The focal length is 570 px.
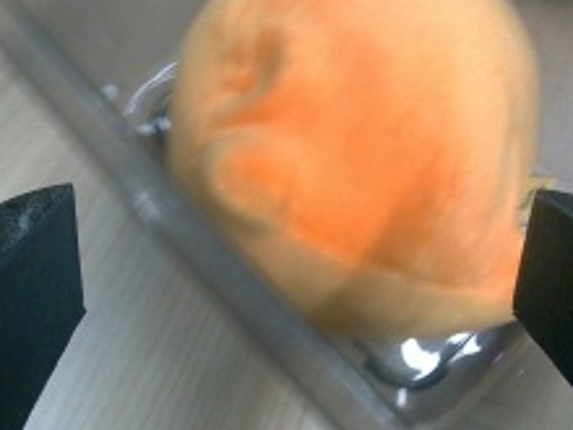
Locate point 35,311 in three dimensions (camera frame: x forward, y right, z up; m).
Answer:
(0.083, -0.038, -0.014)

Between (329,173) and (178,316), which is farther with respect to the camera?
(178,316)

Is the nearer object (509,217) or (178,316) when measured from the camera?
(509,217)

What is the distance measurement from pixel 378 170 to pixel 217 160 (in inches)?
1.54

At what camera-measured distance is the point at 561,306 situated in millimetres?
91

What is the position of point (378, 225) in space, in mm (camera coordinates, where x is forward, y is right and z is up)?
(140, 22, -2)

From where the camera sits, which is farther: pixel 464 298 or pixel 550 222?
pixel 464 298

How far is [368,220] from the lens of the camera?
13.9 cm

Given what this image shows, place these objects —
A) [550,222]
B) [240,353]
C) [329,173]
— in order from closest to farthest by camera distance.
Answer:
[550,222] → [329,173] → [240,353]

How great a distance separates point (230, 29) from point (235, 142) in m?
0.04

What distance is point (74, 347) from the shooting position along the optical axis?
0.23 meters

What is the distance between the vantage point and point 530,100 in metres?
0.17

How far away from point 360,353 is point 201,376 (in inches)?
2.57

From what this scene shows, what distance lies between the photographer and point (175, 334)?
234mm

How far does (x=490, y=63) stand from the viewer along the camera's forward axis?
0.15 meters

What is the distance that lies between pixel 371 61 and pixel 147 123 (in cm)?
14.6

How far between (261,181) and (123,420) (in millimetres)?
141

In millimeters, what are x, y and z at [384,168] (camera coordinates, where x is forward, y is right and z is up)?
(139, 23, 11)

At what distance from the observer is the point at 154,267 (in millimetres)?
241

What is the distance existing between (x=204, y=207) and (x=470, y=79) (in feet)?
0.24

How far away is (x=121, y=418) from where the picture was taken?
0.735 ft

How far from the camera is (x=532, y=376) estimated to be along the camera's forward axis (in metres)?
0.23

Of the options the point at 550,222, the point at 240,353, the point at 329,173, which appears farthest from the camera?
the point at 240,353
